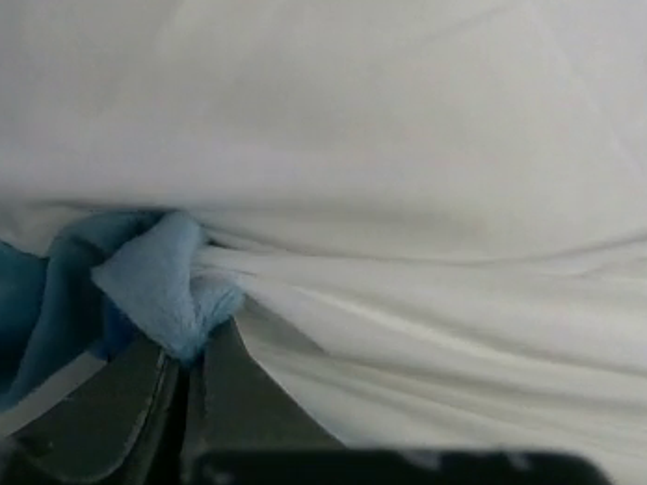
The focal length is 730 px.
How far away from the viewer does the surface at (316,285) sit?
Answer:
19.3 centimetres.
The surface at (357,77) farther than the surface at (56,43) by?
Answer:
3.2 centimetres.
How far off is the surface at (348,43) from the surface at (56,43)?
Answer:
7.6 centimetres.
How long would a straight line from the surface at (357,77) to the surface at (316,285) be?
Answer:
5.6 centimetres.
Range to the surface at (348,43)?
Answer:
19.5 centimetres.
